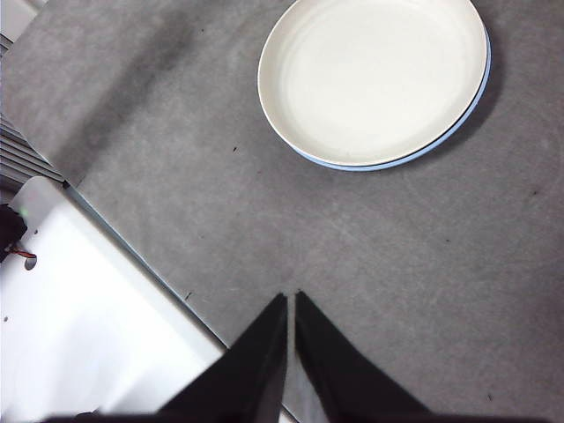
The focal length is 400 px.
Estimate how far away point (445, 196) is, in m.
0.33
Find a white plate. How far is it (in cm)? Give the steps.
Position in the image: (365, 79)
Edges: (258, 83), (480, 83)
Size in the image = 480 − 258 = 222 px
Real size ≈ 20.1 cm
Depth = focal length × real size / size in the image = 400 × 20.1 / 222 = 36.2 cm
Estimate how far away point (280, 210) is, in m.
0.38
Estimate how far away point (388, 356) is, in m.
0.31
